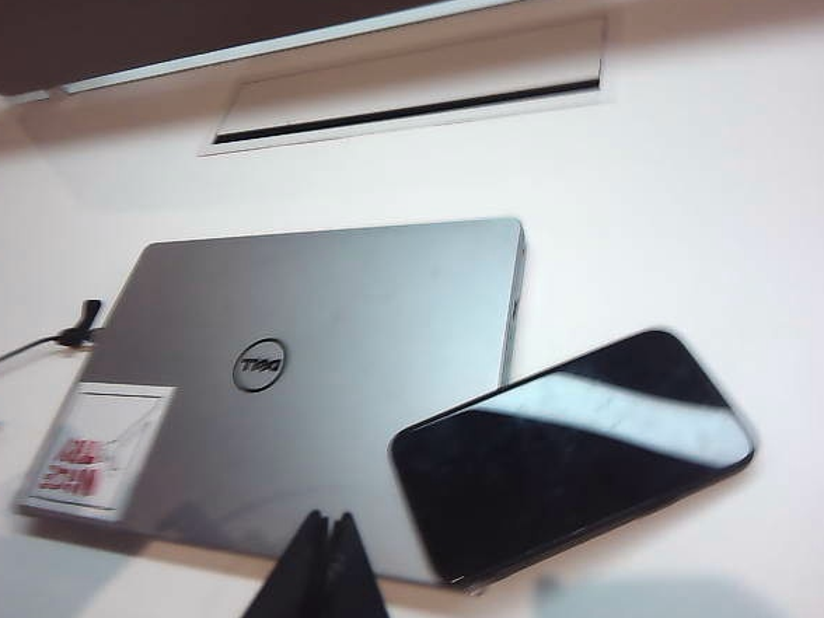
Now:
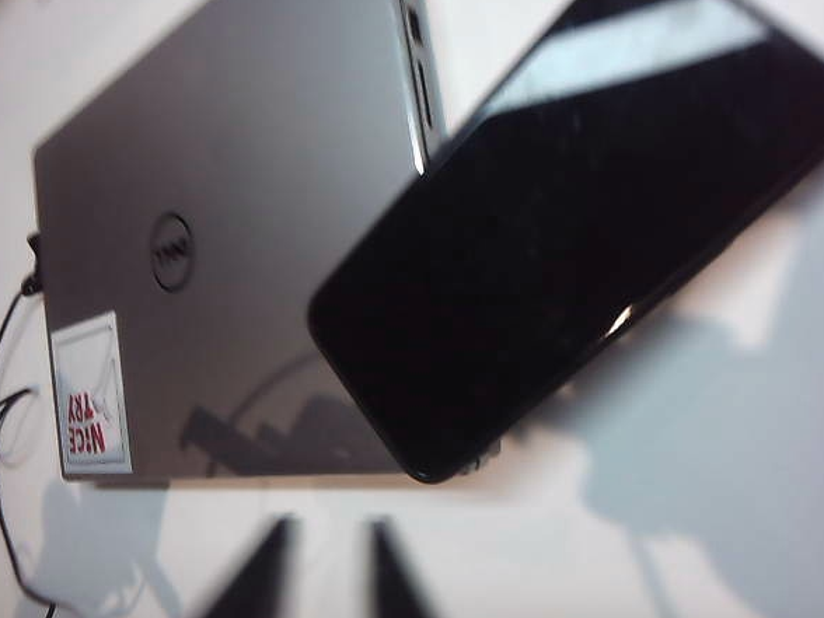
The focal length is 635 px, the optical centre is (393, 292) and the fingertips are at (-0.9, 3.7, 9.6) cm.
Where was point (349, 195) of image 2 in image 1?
[434, 385]
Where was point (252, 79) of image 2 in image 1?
[387, 289]
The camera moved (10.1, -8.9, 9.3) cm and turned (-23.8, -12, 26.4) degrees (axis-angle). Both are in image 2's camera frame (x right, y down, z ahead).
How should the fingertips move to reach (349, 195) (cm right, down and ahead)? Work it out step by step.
Match in image 1: (434, 385)
Lens distortion: small
Corrected for the turn = (434, 385) rotated by (23.8, 12, -26.4) degrees = (549, 60)
Parallax in x = 549 - 349 = 200 px
Pixels from centre = 549 - 393 = 156 px
Depth = (focal length * move right - pixels from centre * move ahead) / parallax = (635 * 10.1 - 156 * 9.3) / 200 = (6413.5 - 1450.8) / 200 = 4962.7 / 200 = 24.8 cm
Right of the camera = (x - centre x) * depth / focal length = (349 - 393) * 24.8 / 635 = -1.7 cm
Down from the camera = (y - centre y) * depth / focal length = (195 - 292) * 24.8 / 635 = -3.8 cm
From the fingertips = (right, down, depth) - fingertips = (-1.7, -3.8, 24.8) - (-0.9, 3.7, 9.6) = (-0.8, -7.5, 15.2) cm
Between the fingers? no
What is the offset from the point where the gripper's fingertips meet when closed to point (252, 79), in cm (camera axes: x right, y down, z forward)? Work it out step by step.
Match in image 1: (387, 289)
Lens distortion: small
Corrected for the turn = (387, 289) rotated by (23.8, 12, -26.4) degrees = (458, -15)
Parallax in x = 458 - 252 = 206 px
Pixels from centre = 458 - 393 = 65 px
Depth = (focal length * move right - pixels from centre * move ahead) / parallax = (635 * 10.1 - 65 * 9.3) / 206 = (6413.5 - 604.5) / 206 = 5809 / 206 = 28.2 cm
Right of the camera = (x - centre x) * depth / focal length = (252 - 393) * 28.2 / 635 = -6.3 cm
Down from the camera = (y - centre y) * depth / focal length = (79 - 292) * 28.2 / 635 = -9.5 cm
From the fingertips = (right, down, depth) - fingertips = (-6.3, -9.5, 28.2) - (-0.9, 3.7, 9.6) = (-5.4, -13.2, 18.6) cm
Between the fingers? no
